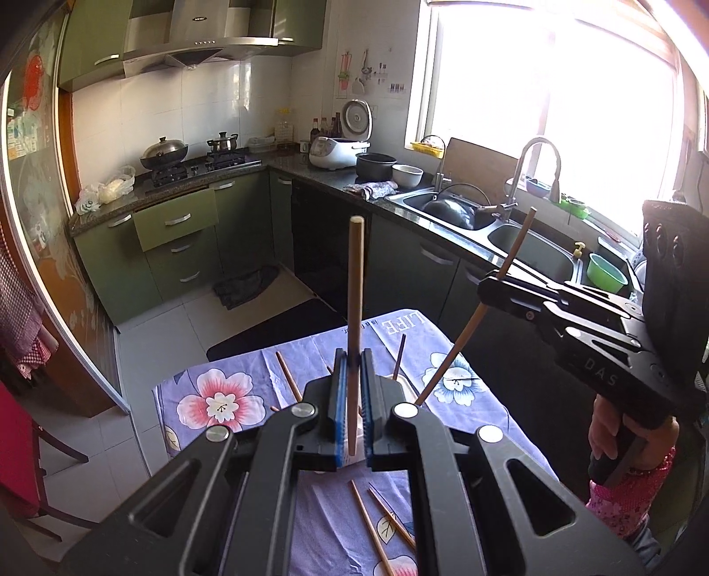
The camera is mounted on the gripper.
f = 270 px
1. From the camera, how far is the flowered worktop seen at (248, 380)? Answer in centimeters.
47.2
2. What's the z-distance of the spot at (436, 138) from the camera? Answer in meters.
1.321
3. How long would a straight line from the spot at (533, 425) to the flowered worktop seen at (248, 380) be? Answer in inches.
38.9
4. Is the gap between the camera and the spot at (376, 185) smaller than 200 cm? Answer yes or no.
Yes.
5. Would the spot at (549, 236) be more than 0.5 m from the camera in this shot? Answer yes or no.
Yes.
